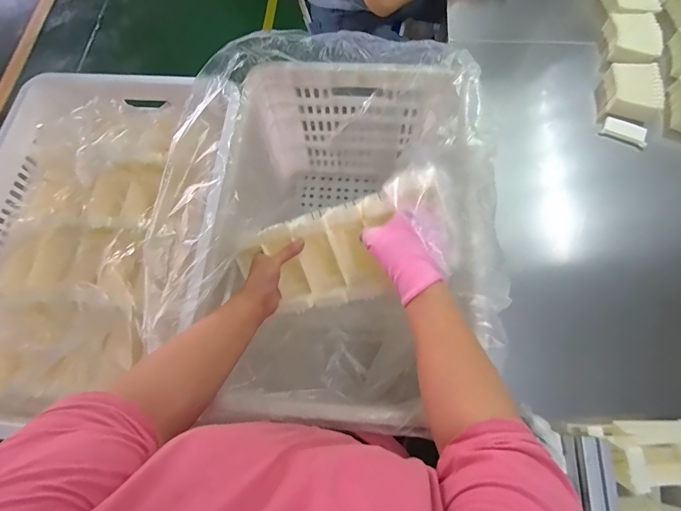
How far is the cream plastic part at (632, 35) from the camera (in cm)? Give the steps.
Edge pixels: (602, 33), (662, 33)
True size ≈ 12.0 cm
Apparent size = 662 - 602 = 60 px
Focal length ≈ 370 px
Distance from the camera = focal length · true size / apparent size = 370 · 12.0 / 60 = 74.0 cm
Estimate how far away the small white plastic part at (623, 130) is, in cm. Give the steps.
Edge pixels: (601, 128), (646, 143)
True size ≈ 8.7 cm
Apparent size = √((646 - 601)² + (143 - 128)²) = 47 px
Distance from the camera = focal length · true size / apparent size = 370 · 8.7 / 47 = 68.5 cm
